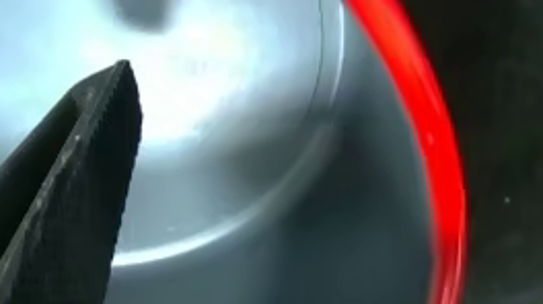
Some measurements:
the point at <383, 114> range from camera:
5.4 inches
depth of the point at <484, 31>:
5.2 inches
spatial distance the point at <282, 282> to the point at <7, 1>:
3.2 inches
